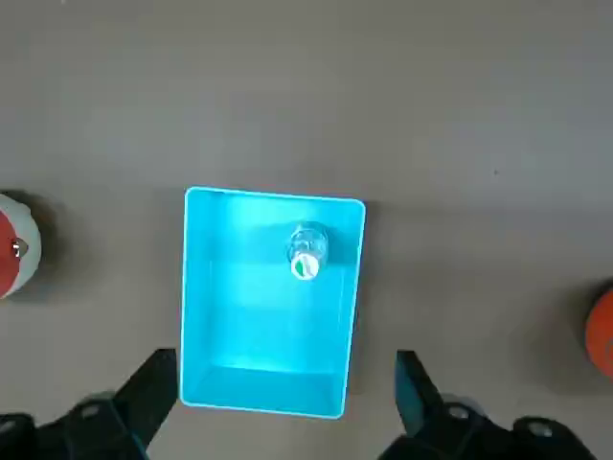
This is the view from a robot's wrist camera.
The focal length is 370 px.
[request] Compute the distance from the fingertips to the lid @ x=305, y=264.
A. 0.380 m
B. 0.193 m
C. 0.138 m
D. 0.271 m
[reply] D
